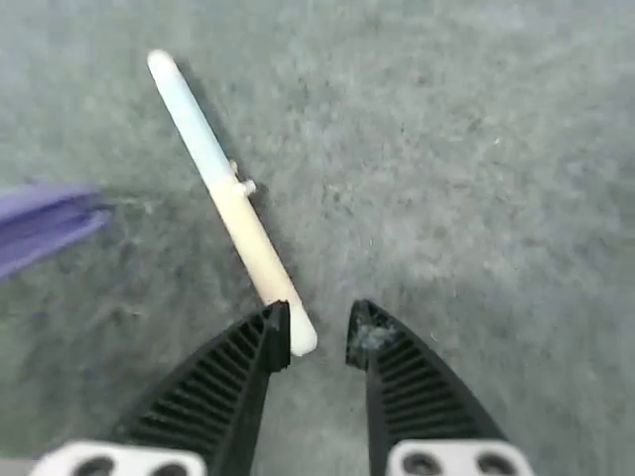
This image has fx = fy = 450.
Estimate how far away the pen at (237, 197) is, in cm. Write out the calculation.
Physical span ≈ 1.7 cm
Edge pixels: (217, 208), (255, 189)
Apparent span = sqrt((255 - 217)^2 + (208 - 189)^2) = 42 px
Distance = focal length * physical span / apparent span = 450 * 1.7 / 42 = 18.2 cm
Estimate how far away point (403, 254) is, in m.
0.17
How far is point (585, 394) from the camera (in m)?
0.15
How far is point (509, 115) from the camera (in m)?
0.18
